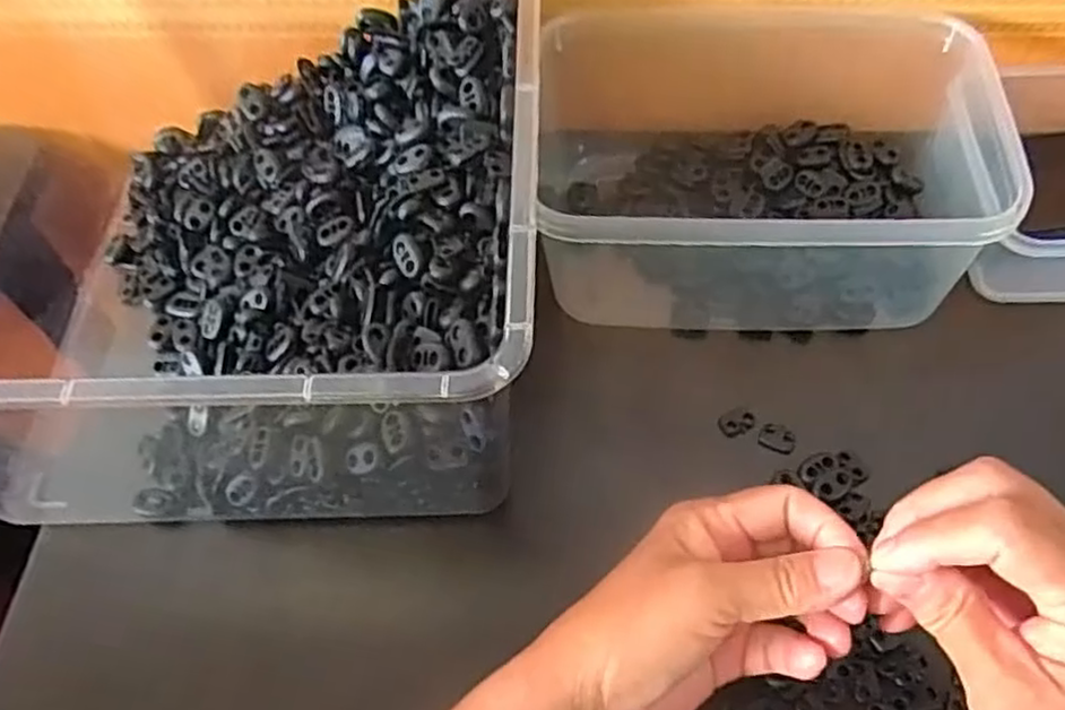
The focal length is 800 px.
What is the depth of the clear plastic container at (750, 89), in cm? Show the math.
Edge pixels: (538, 170), (1030, 170)
Physical size ≈ 27.5 cm
Size in pixels = 1030 - 538 = 492 px
Depth = focal length × physical size / size in pixels = 800 × 27.5 / 492 = 44.7 cm
